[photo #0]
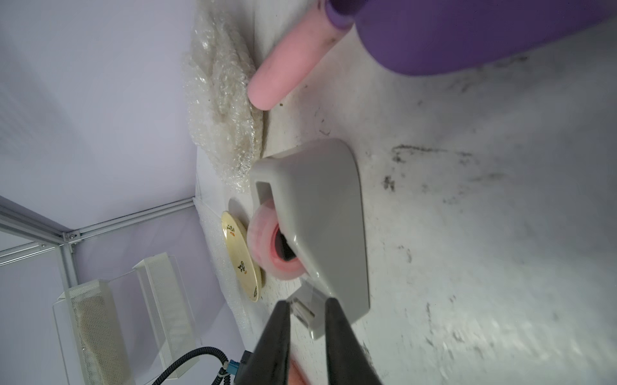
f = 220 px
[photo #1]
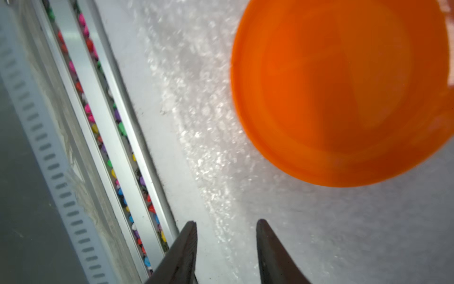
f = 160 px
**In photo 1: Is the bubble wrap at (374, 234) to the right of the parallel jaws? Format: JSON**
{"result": true}

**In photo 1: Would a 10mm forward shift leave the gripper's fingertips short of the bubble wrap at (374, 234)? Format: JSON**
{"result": true}

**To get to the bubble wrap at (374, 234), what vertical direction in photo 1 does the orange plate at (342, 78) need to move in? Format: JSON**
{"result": "down"}

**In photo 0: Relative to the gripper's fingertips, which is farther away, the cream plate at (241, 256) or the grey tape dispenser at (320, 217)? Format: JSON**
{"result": "cream plate"}

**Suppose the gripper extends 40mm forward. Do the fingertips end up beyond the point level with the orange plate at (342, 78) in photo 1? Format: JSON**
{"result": false}

